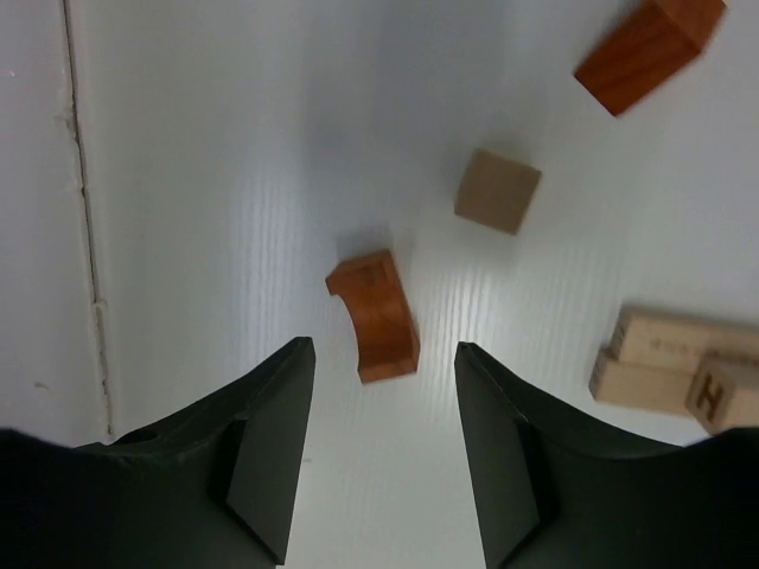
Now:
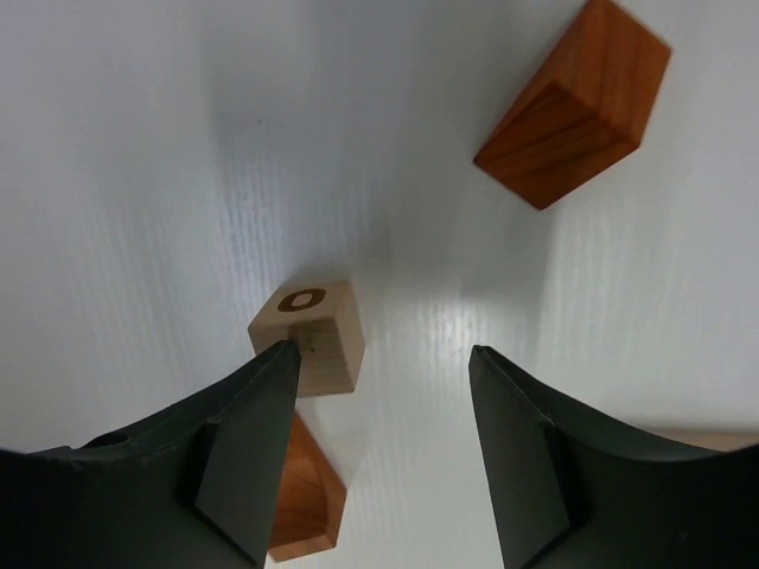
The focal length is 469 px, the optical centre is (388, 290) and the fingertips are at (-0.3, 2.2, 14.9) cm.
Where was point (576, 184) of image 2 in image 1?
[649, 89]
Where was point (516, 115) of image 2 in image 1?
[615, 34]
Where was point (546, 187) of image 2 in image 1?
[625, 94]
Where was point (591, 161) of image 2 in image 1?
[663, 67]
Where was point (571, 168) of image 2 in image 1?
[648, 75]
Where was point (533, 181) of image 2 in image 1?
[616, 90]
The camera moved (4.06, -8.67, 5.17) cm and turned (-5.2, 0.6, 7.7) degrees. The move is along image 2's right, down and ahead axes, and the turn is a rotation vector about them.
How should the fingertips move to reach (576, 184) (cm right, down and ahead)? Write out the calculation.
Same point in image 1: (649, 89)
Lens distortion: small
Corrected for the turn = (649, 89) rotated by (5.2, -0.6, -7.7) degrees = (622, 3)
Disparity in y = 3 - 184 = -181 px
Pixels from centre = 3 - 290 = -287 px
Depth = (focal length * move down - pixels from centre * move ahead) / disparity = (469 * (-8.67) - (-287) * 5.17) / (-181) = (-4066.23 - (-1483.79)) / (-181) = -2582.44 / (-181) = 14.3 cm
Right of the camera = (x - centre x) * depth / focal length = (576 - 388) * 14.3 / 469 = 5.7 cm
Down from the camera = (y - centre y) * depth / focal length = (184 - 290) * 14.3 / 469 = -3.2 cm
Offset = (right, down, depth) - fingertips = (5.7, -3.2, 14.3) - (-0.3, 2.2, 14.9) = (6.0, -5.4, -0.6) cm
Between the fingers? no
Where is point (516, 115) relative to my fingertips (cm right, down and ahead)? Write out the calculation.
Same point in image 1: (615, 34)
Lens distortion: small
Corrected for the turn = (615, 34) rotated by (5.2, -0.6, -7.7) degrees = (581, -53)
Disparity in y = -53 - 115 = -168 px
Pixels from centre = -53 - 290 = -343 px
Depth = (focal length * move down - pixels from centre * move ahead) / disparity = (469 * (-8.67) - (-343) * 5.17) / (-168) = (-4066.23 - (-1773.31)) / (-168) = -2292.92 / (-168) = 13.6 cm
Right of the camera = (x - centre x) * depth / focal length = (516 - 388) * 13.6 / 469 = 3.7 cm
Down from the camera = (y - centre y) * depth / focal length = (115 - 290) * 13.6 / 469 = -5.1 cm
Offset = (right, down, depth) - fingertips = (3.7, -5.1, 13.6) - (-0.3, 2.2, 14.9) = (4.0, -7.3, -1.3) cm
Between the fingers? no
